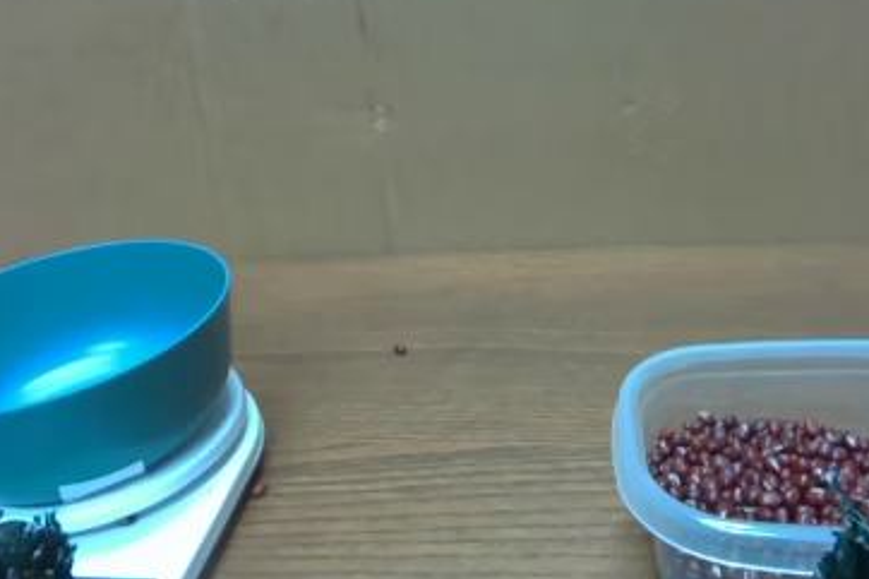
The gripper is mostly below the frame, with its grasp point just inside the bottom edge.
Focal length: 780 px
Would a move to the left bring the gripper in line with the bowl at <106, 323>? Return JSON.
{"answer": true}
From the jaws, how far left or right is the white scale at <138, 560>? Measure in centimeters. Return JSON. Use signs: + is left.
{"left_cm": 13.3}
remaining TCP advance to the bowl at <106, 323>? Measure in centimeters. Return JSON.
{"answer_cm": 32.1}
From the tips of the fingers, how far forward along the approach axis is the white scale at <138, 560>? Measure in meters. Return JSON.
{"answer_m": 0.176}
